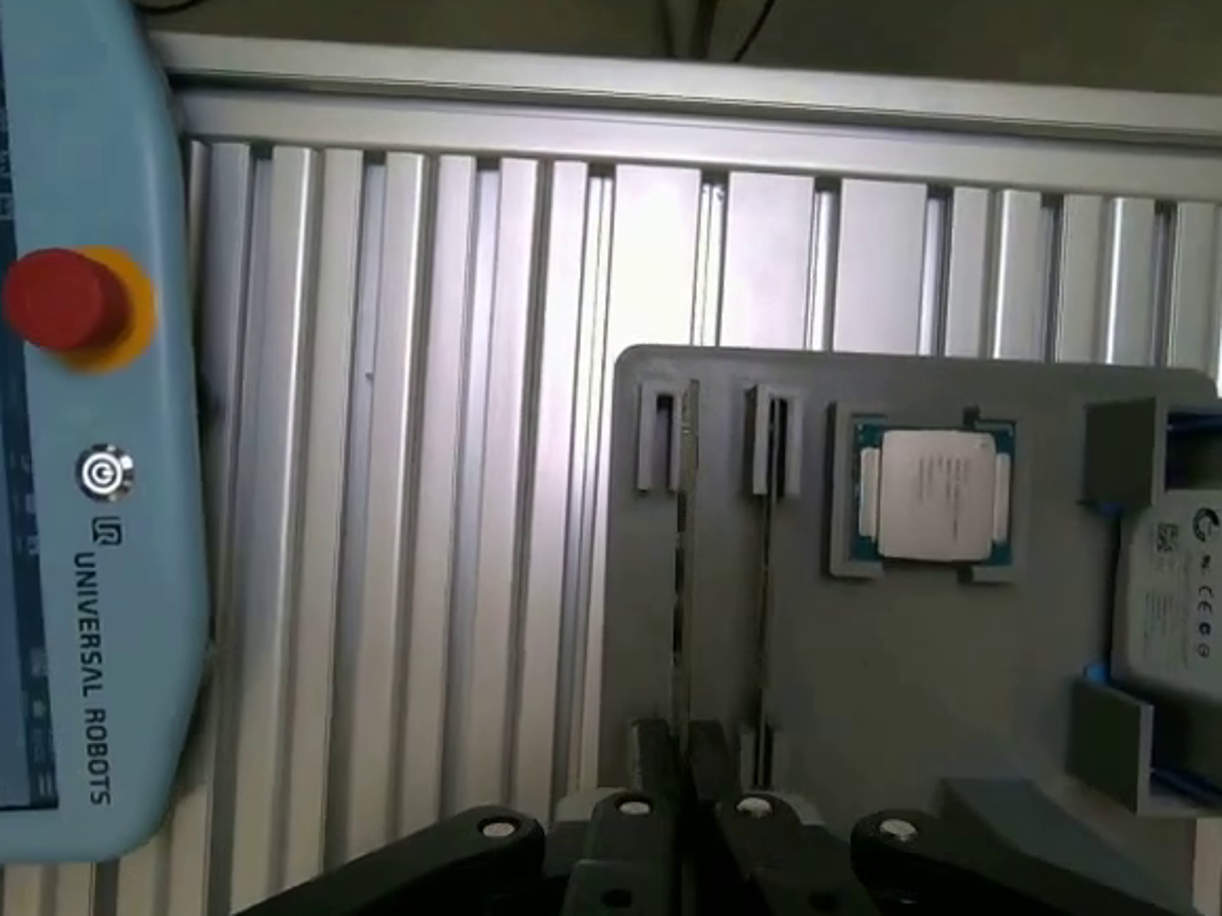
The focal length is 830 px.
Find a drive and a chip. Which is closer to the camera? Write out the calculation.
Drive: at (1214, 600), depth ≈ 23.0 cm
Chip: at (938, 490), depth ≈ 26.8 cm
Compare the depths: 23.0 < 26.8
Answer: drive
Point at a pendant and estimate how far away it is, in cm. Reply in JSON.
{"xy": [66, 606], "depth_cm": 25.3}
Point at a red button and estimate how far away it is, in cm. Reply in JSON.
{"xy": [62, 300], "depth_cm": 22.9}
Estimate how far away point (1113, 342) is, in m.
0.29
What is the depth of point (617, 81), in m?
0.29
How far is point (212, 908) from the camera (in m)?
0.29
